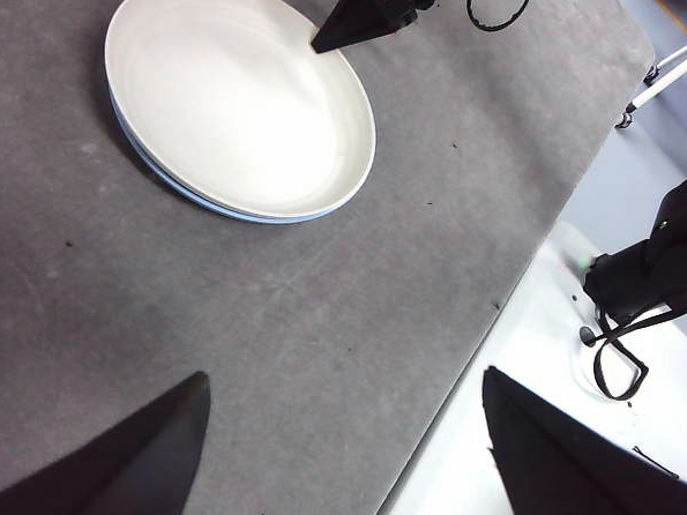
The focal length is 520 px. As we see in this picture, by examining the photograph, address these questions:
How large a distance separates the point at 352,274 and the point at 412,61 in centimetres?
25.4

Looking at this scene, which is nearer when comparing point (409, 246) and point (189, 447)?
point (189, 447)

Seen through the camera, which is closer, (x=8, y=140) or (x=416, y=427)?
(x=8, y=140)

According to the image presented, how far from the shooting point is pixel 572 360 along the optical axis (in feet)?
1.528

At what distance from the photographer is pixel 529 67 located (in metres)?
0.621

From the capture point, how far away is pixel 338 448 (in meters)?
0.343

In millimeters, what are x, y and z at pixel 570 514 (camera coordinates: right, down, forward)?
(36, 40, 82)

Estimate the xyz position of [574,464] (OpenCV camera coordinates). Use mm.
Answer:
(35, 32, 80)

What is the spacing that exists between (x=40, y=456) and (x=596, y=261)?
1.637 ft

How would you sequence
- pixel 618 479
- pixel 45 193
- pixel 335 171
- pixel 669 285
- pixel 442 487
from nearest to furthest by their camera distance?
pixel 618 479 → pixel 45 193 → pixel 442 487 → pixel 335 171 → pixel 669 285

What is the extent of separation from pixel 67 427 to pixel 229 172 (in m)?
0.192

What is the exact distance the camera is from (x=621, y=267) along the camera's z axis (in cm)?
50.0

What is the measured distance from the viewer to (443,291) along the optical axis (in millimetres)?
433

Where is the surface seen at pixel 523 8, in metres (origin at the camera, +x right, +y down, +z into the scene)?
(0.224, -0.310, 0.654)

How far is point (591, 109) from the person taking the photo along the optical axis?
0.649m

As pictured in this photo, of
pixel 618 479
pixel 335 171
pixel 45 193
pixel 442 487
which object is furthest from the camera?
pixel 335 171

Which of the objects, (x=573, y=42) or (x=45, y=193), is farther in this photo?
(x=573, y=42)

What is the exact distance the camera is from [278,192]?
0.394 meters

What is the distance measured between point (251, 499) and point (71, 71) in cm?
30.3

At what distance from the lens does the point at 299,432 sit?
0.336m

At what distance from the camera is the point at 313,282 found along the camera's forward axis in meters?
0.382

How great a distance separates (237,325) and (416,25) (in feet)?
1.264

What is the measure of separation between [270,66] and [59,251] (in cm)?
22.6
